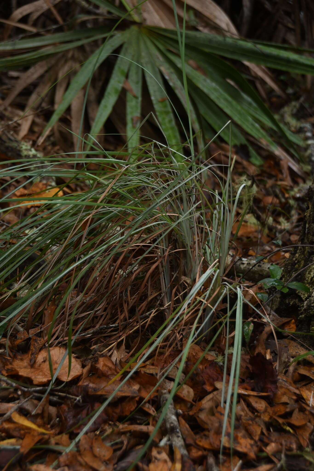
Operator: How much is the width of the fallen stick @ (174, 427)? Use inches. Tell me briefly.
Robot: Side to side, the width of the fallen stick @ (174, 427) is about 0.9 in.
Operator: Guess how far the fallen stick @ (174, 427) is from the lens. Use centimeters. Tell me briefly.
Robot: Seen from the camera, the fallen stick @ (174, 427) lies at a depth of 85.6 cm.
